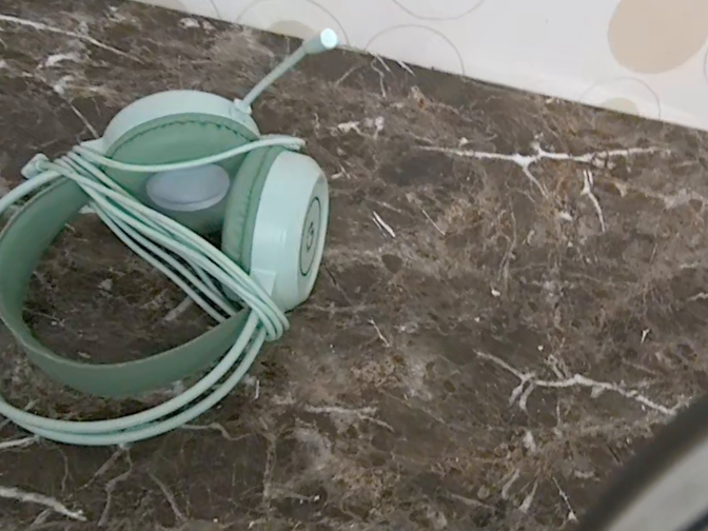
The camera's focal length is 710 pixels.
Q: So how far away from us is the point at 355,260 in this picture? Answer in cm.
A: About 56 cm.
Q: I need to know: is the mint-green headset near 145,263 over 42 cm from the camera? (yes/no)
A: Yes.
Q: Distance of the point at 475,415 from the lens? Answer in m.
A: About 0.51 m.
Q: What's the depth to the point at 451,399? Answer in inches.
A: About 20 in.
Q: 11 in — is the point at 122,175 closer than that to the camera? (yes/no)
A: No.
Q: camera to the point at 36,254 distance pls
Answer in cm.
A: About 51 cm.
